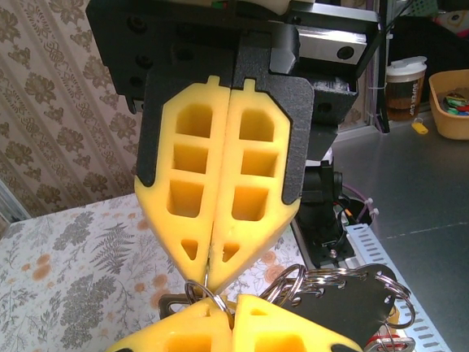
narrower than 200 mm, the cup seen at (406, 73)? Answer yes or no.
yes
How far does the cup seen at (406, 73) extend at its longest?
about 14.1 cm
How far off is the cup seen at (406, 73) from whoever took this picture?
about 72.4 cm
